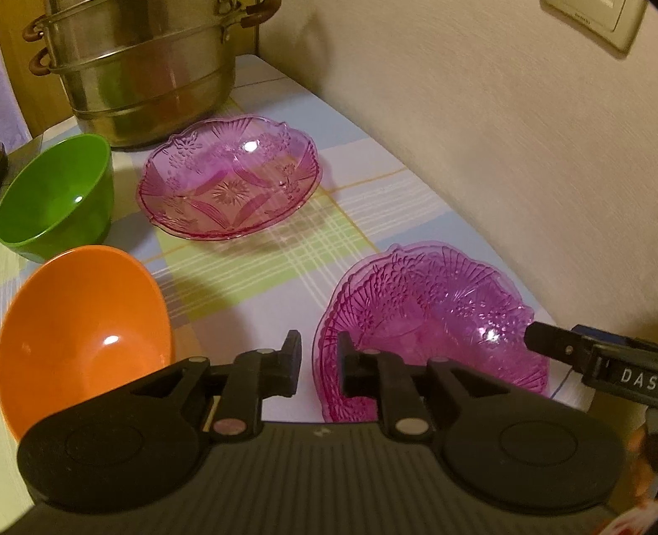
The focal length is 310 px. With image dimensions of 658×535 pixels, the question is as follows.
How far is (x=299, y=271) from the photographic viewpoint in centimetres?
26.6

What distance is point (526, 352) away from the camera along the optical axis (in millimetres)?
202

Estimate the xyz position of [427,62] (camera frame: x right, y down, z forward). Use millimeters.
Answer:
(107, -218, 268)

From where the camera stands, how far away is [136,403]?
6.0 centimetres

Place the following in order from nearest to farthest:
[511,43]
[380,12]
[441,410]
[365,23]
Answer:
[441,410] → [511,43] → [380,12] → [365,23]

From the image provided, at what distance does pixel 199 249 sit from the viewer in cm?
26.5

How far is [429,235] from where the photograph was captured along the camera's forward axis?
0.999 ft

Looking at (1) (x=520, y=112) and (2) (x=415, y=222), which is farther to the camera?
(2) (x=415, y=222)

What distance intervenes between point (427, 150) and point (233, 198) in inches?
8.85

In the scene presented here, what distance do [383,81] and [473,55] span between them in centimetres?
13.7

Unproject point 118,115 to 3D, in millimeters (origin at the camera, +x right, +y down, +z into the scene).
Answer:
(-248, -179, 273)

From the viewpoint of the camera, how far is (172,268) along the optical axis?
251 mm

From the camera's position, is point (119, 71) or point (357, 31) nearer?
point (119, 71)

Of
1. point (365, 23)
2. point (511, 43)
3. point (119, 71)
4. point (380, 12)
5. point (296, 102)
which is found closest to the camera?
point (511, 43)

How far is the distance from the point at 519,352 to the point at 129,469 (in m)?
0.25

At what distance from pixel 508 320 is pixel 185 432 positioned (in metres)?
0.24

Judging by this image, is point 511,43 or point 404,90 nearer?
point 511,43

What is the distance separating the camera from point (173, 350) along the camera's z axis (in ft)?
0.47

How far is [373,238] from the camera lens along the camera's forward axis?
0.29m

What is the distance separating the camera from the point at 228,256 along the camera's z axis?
0.27 meters

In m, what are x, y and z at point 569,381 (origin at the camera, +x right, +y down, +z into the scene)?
(0.241, 0.115, 0.226)

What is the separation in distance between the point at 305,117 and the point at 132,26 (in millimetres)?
265

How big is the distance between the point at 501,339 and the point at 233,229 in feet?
0.83
